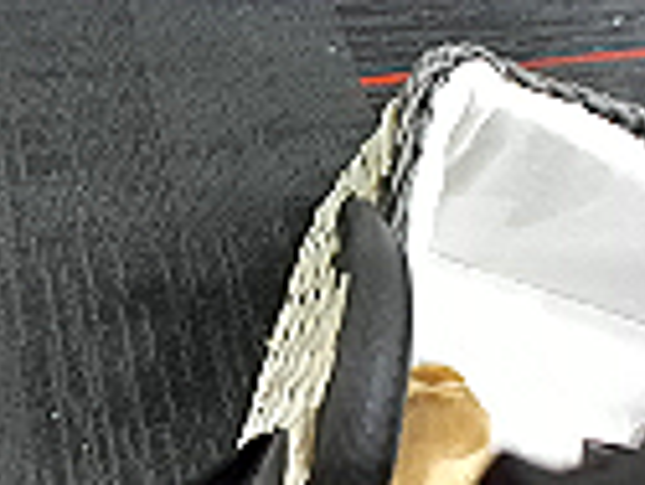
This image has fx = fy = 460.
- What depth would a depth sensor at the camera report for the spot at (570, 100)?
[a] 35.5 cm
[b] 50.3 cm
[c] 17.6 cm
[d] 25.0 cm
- c
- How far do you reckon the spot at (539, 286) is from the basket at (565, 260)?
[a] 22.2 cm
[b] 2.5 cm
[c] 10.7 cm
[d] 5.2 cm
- d
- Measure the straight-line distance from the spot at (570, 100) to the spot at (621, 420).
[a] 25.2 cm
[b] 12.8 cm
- a
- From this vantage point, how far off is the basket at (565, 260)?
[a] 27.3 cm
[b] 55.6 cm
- a
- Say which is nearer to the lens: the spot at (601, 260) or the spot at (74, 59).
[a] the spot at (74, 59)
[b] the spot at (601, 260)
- b
